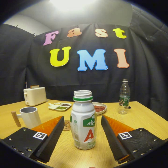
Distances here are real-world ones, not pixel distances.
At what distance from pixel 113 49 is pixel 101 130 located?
93.8 centimetres

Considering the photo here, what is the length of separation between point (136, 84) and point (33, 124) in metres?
1.004

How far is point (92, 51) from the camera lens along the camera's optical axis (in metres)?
0.848

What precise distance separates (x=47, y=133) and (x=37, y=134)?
0.056 feet

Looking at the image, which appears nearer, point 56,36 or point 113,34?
point 113,34

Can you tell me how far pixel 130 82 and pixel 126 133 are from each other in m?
0.857

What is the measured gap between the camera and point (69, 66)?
2.983ft

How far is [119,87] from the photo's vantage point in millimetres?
794

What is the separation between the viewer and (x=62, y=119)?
0.125 meters

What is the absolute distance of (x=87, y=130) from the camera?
0.367 ft

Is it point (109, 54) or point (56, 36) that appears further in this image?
point (56, 36)

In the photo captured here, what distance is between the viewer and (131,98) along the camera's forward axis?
2.514 feet

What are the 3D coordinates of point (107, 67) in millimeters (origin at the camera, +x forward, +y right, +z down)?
(818, 266, -221)

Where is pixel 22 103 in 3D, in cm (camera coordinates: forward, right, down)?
(59.6, -66.5, 22.7)

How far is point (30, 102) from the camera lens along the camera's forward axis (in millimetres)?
519

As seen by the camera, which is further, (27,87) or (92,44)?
(27,87)

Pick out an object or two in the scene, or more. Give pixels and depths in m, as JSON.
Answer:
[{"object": "wooden table", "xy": [143, 116], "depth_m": 0.276}]

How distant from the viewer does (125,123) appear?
0.266m
